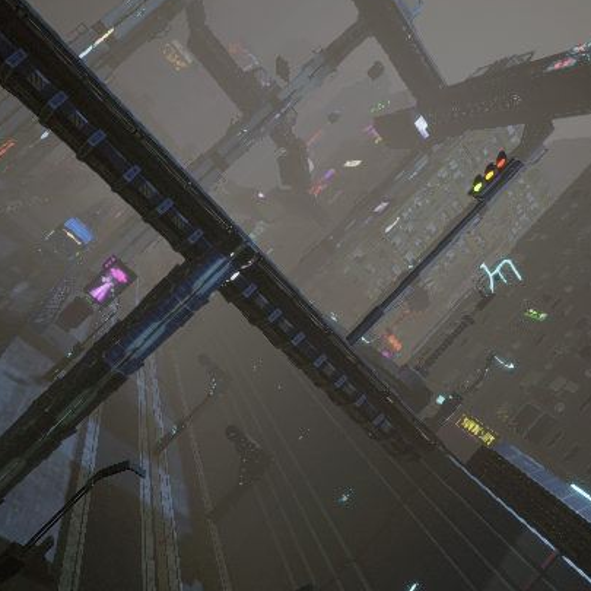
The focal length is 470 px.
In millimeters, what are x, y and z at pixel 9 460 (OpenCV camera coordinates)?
(-8978, 5190, 15397)

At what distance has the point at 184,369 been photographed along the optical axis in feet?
162

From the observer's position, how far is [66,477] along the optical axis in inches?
801

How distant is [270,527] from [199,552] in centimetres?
366

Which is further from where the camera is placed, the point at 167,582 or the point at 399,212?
the point at 399,212

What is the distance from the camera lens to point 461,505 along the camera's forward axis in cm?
1804

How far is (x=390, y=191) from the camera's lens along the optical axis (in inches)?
2283

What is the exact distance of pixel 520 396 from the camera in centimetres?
3306

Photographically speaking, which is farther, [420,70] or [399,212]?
[399,212]

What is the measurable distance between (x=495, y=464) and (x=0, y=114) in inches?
1934

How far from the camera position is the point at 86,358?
1797cm

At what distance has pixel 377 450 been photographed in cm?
2307

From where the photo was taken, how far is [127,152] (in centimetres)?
1457

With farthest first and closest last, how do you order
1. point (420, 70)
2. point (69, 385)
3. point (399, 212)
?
1. point (399, 212)
2. point (420, 70)
3. point (69, 385)

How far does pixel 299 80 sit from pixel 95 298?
33.2m

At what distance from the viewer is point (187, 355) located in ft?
171

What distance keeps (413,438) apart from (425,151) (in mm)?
47224

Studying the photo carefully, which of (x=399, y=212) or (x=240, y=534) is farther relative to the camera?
(x=399, y=212)

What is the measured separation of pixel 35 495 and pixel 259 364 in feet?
71.6

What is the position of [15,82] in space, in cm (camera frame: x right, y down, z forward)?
(-775, -595, 1336)

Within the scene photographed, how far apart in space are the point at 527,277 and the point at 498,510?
92.8ft

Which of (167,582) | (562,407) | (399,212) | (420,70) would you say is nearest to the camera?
(167,582)

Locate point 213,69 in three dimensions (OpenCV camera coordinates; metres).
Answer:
(-10.45, -29.49, 60.92)
